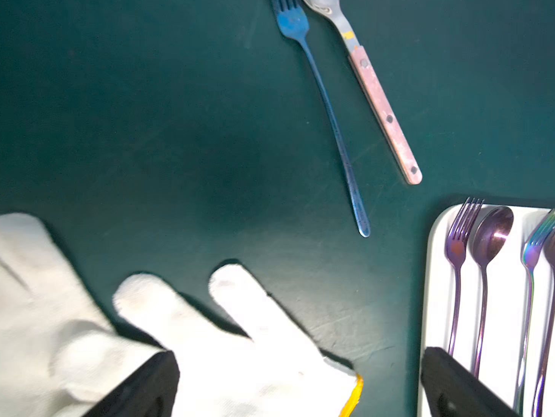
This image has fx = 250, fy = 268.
**Which direction, left or right, is a sideways-moving arm going if it passes over the white glove at pixel (x=28, y=337) before the fork at pixel (x=293, y=24)?
[1] right [2] left**
1

**If the fork at pixel (x=293, y=24) is going to bump into the white glove at pixel (x=28, y=337) by moving sideways, it has to move which way in the picture, left or right?
[1] right [2] left**
2

**If each object's y is its pixel distance from the top edge of the image, which is nearer zero, the fork at pixel (x=293, y=24) or the white glove at pixel (x=28, y=337)?
[1] the white glove [2] the fork**
2

